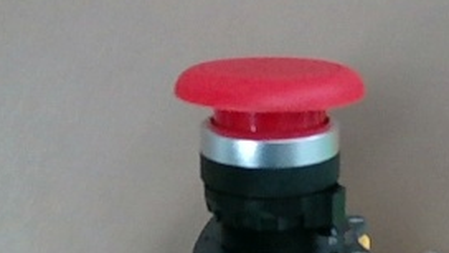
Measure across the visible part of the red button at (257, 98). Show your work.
Physical size ≈ 3.9 cm
Edge pixels: (180, 98), (360, 98)
Apparent size = 360 − 180 = 180 px
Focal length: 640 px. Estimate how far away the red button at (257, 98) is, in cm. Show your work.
Distance = focal length × physical size ÷ apparent size = 640 × 3.9 ÷ 180 = 13.9 cm
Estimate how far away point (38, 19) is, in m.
0.382
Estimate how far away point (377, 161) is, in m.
0.398
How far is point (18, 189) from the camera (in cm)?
40.4
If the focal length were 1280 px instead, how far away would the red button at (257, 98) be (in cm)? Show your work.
Distance = focal length × physical size ÷ apparent size = 1280 × 3.9 ÷ 180 = 27.7 cm
